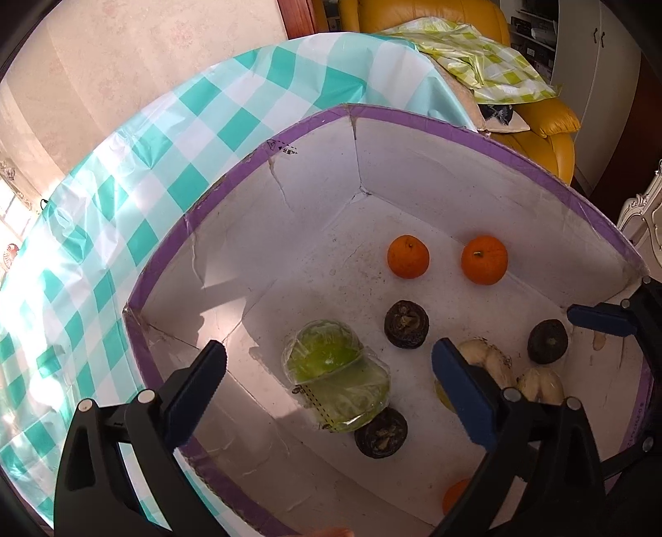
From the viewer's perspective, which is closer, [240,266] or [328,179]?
[240,266]

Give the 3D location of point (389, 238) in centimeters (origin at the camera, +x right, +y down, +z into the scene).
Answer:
(5.9, -3.3, 24.8)

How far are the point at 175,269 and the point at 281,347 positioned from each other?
0.11 meters

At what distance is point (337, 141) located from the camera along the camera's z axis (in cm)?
21.1

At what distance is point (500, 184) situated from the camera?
159 mm

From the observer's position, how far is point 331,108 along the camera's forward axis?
18.1 cm

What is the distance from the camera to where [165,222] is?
31.8 centimetres

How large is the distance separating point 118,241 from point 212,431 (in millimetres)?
376

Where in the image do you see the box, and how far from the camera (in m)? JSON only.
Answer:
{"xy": [454, 132], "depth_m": 0.154}

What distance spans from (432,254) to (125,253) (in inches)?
17.11

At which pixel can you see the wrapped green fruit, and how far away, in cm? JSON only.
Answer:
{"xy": [337, 382], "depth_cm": 14.8}

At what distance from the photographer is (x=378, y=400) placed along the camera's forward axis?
5.65 inches

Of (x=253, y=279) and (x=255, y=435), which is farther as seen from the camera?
(x=253, y=279)

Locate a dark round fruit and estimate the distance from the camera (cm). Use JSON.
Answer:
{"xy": [381, 432], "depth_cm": 14.9}

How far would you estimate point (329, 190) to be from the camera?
247 millimetres

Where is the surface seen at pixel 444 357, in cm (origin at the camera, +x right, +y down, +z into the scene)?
(4.6, 3.5, 9.2)

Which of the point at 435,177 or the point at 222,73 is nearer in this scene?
the point at 435,177

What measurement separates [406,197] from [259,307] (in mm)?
182

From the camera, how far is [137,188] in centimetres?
31.1

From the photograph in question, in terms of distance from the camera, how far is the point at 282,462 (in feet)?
0.44
